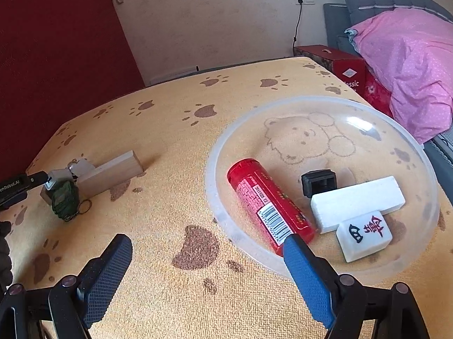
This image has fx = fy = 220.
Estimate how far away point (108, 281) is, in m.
0.079
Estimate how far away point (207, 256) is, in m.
0.169
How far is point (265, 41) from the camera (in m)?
1.361
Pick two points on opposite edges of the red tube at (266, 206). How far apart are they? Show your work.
Actual span ~ 3.1 cm
Edges: (251, 217), (284, 194)
Span in pixels = sqrt((284 - 251)**2 + (217 - 194)**2) = 40 px
